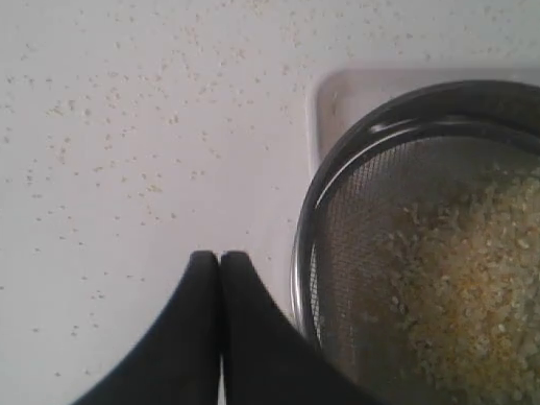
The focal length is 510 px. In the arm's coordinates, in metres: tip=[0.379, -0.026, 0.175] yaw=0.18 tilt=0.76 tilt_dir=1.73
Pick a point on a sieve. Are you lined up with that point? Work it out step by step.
Sieve: at (436, 138)
Spot straight below the gripper: (209, 336)
Offset right in the image: about 0.132 m
Offset up in the image: about 0.108 m
Image right, in the arm's axes = (cos(yaw), sin(yaw)) = (cos(0.18), sin(0.18)) = (0.984, 0.179)
Image up, in the arm's axes = (-sin(yaw), cos(yaw)) = (-0.179, 0.984)
Move = offset right * image right + offset up * image up = 0.132 * (0.984, 0.179) + 0.108 * (-0.179, 0.984) = (0.111, 0.130) m
New position = tip + move = (0.379, -0.026) + (0.111, 0.130) = (0.490, 0.104) m
Distance to move = sqrt(0.111^2 + 0.130^2) = 0.171 m
Lined up (within 0.02 m)? 0.171 >= 0.02, so no
